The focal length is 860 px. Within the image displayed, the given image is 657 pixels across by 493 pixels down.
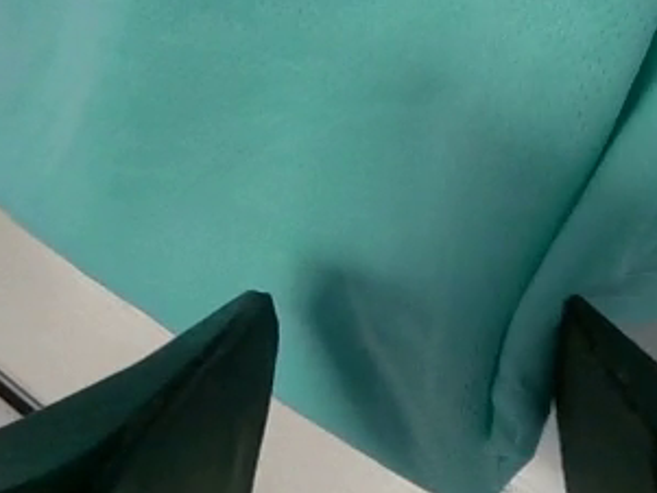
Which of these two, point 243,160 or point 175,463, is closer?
point 175,463

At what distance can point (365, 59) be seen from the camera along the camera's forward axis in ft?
0.465

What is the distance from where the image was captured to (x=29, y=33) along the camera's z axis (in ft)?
0.618

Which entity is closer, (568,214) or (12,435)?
(12,435)

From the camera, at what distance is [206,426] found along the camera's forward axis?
4.45 inches

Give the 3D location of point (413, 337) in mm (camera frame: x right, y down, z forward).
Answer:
(15, 16, 151)

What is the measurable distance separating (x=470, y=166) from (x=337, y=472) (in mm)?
155

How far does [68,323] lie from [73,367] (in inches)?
0.88

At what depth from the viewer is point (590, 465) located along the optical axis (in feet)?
0.376

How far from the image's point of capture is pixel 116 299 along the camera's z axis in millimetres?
297

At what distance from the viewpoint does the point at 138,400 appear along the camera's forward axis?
0.098m

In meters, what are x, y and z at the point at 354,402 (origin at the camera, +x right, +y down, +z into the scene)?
(0.005, 0.030, 0.166)

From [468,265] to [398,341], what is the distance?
0.022 metres

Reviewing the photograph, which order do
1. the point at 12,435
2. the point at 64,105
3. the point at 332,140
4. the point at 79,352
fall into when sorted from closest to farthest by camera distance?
the point at 12,435 → the point at 332,140 → the point at 64,105 → the point at 79,352

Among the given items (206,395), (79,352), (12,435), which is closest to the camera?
(12,435)

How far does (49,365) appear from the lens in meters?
0.353

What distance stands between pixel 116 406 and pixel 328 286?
6.9 centimetres

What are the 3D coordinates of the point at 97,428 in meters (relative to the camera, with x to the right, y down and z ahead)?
(-0.023, 0.018, 0.090)

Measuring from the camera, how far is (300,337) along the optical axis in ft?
0.553

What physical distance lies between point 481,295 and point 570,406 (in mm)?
23

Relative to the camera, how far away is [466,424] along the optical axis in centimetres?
15.1

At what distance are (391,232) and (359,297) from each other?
16 mm
